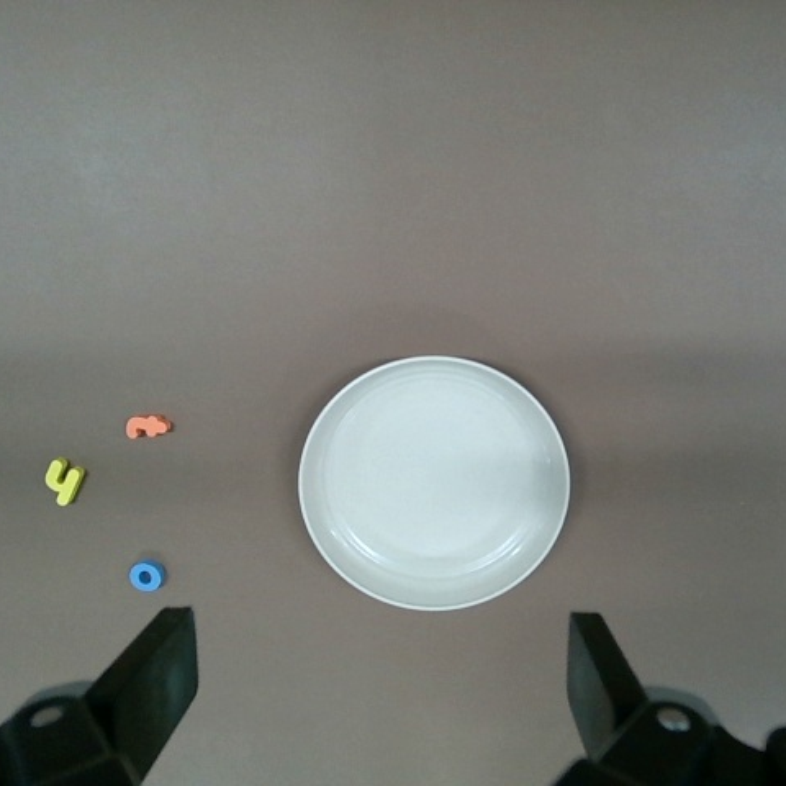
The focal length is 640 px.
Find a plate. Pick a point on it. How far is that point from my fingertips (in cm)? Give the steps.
Where the fingertips would meet: at (388, 626), depth ≈ 16.4 cm
Plate: at (434, 475), depth ≈ 48.3 cm
Forward = object depth - fingertip depth = 48.3 - 16.4 = 31.9 cm
Right of the fingertips ≈ 1.5 cm
Down from the fingertips ≈ 0.1 cm
Straight-line distance = sqrt(forward^2 + right^2 + down^2) = sqrt(31.9^2 + 1.5^2 + 0.1^2) = 31.9 cm
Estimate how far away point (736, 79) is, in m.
0.420
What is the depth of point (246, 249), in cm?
45.1
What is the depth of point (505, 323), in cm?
46.0
